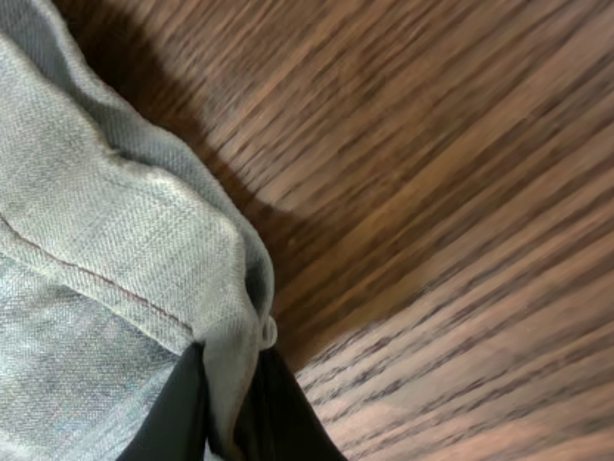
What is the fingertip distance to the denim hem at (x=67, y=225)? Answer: 0.043 m
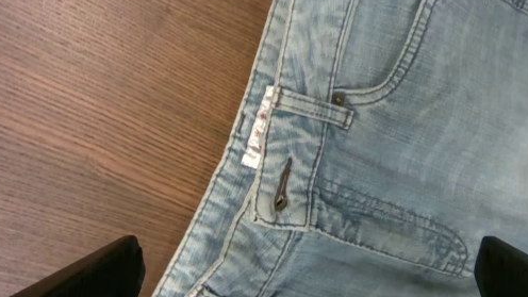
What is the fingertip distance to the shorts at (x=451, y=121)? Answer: 0.196 m
